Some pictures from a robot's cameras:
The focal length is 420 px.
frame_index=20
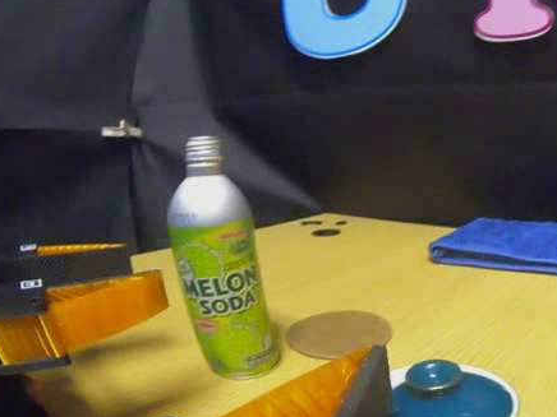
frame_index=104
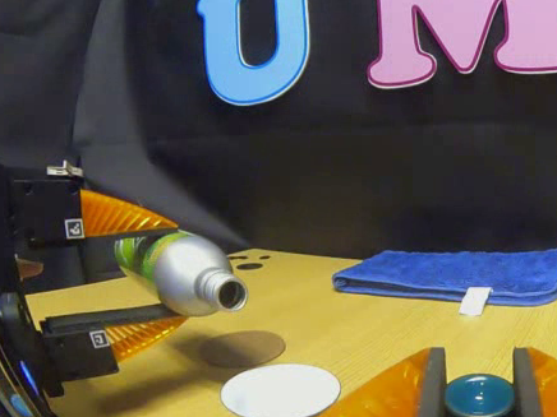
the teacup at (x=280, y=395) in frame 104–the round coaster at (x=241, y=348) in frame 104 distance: 225 millimetres
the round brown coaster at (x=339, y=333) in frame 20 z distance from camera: 371 millimetres
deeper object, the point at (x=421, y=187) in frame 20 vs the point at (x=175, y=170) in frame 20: the point at (x=175, y=170) in frame 20
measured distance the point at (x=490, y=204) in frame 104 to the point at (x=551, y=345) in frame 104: 336 millimetres
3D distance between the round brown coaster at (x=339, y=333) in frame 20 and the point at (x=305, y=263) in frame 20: 265 millimetres
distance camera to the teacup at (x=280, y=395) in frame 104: 248 millimetres
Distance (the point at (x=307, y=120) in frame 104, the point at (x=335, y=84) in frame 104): 100 millimetres
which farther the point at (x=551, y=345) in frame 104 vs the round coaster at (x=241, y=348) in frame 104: the round coaster at (x=241, y=348) in frame 104
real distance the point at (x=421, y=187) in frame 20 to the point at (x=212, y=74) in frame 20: 745 millimetres
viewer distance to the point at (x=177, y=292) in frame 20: 542 millimetres
